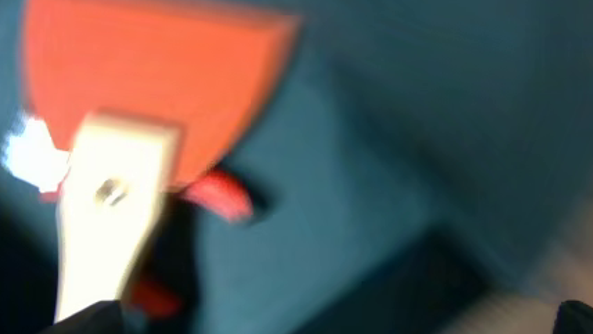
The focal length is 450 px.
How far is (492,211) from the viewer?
0.20 m

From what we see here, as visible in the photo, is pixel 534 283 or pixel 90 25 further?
pixel 534 283

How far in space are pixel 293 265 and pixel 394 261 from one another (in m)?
0.05

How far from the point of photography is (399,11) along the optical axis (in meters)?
0.18

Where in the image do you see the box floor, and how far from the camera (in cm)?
(478, 79), 19.0 cm

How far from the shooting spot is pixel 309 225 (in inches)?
8.00

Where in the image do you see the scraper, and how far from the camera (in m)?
(160, 65), 0.178 m

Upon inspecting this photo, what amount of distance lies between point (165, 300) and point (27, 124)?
0.308ft

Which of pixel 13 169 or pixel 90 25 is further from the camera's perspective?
pixel 13 169

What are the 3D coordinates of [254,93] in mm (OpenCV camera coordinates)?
(-16, -29, 180)

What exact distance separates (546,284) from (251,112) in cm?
16.4

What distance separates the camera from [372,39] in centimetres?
18.6

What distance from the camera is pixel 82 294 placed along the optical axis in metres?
0.17

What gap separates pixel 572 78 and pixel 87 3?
20.3 cm

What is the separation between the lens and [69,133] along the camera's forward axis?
0.581 feet

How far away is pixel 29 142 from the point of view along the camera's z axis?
197 millimetres

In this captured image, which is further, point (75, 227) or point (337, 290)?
point (337, 290)

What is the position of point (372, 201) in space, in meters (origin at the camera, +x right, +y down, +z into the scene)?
(0.034, 0.016, 0.201)

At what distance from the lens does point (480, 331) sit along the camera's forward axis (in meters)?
0.21
